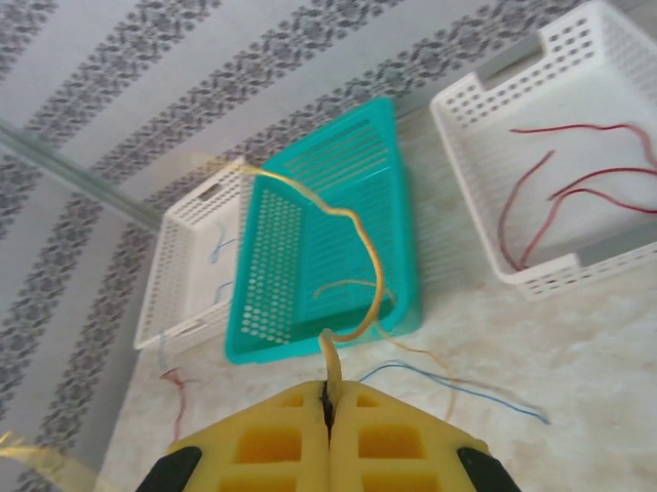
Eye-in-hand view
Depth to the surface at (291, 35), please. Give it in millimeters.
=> about 587 millimeters
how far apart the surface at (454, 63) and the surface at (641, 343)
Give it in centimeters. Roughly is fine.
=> about 45 centimeters
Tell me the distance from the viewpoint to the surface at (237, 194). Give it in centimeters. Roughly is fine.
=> about 86 centimeters
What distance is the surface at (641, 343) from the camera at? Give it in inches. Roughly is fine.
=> about 14 inches
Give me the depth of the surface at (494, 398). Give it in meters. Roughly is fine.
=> about 0.40 meters
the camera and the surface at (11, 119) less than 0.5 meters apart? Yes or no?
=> no
